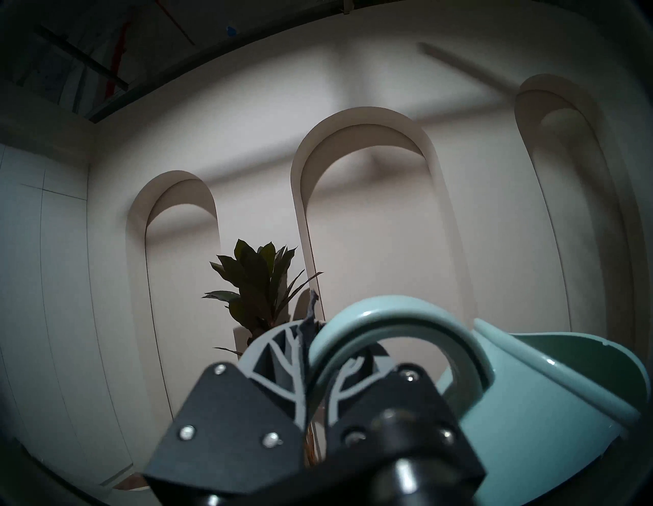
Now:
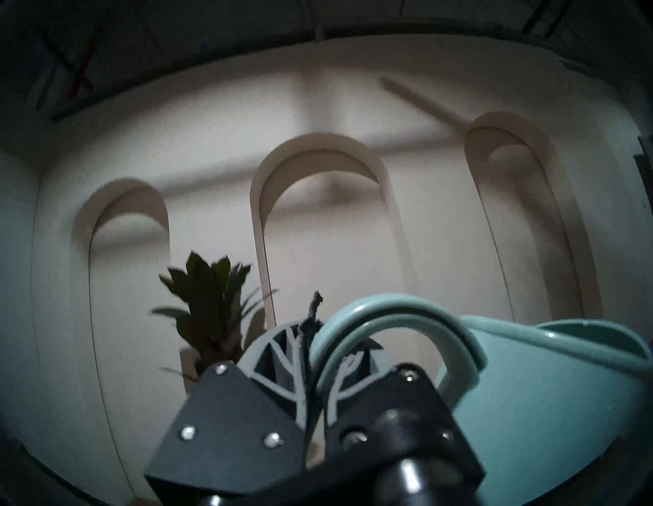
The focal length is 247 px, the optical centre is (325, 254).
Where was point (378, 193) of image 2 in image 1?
[424, 167]
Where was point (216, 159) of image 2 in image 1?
[256, 145]
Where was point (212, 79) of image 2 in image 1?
[244, 64]
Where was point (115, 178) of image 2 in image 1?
[161, 172]
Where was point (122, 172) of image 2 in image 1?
[167, 165]
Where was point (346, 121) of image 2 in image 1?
[385, 93]
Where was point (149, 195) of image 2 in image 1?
[195, 186]
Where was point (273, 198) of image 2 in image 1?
[313, 178]
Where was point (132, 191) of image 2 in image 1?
[179, 183]
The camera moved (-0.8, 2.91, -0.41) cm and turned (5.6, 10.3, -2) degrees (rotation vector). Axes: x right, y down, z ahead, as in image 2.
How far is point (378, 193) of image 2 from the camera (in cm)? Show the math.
Match in image 1: (424, 167)
Lens distortion: small
With the camera's turn undone = (424, 167) rotated by (-5.6, -10.3, 2) degrees = (376, 200)
Parallax in y = 200 - 193 = 7 px, too small to triangulate
Estimated depth ~ 163.2 cm
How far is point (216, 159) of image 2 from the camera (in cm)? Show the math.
Match in image 1: (256, 145)
Lens distortion: small
With the camera's turn undone = (256, 145) rotated by (-5.6, -10.3, 2) degrees = (213, 163)
Parallax in y = 163 - 159 = 4 px, too small to triangulate
Estimated depth ~ 150.9 cm
